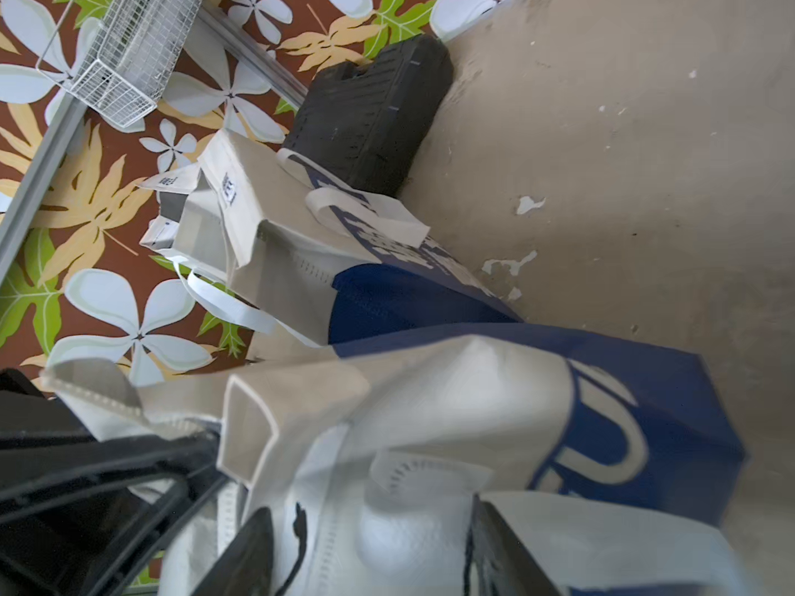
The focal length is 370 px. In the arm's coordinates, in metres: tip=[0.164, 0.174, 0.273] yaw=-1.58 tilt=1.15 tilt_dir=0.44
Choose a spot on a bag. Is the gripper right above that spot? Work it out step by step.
Bag: at (322, 251)
Going straight down, the gripper lands at: (636, 534)
Gap right in the picture ≈ -0.083 m
Gap up in the picture ≈ 0.149 m
Picture right, in the arm's axes = (cos(yaw), sin(yaw)) = (cos(-1.58), sin(-1.58)) = (-0.009, -1.000)
Picture up, in the arm's axes = (-sin(yaw), cos(yaw)) = (1.000, -0.009)
Move = gap right × picture right + gap up × picture up = -0.083 × (-0.009, -1.000) + 0.149 × (1.000, -0.009) = (0.150, 0.082) m
Goal = tip + move = (0.164, 0.174) + (0.150, 0.082) = (0.314, 0.256) m
Length of the move = √(0.150² + 0.082²) = 0.171 m
Lined up (within 0.02 m)? 0.171 ≥ 0.02, so no
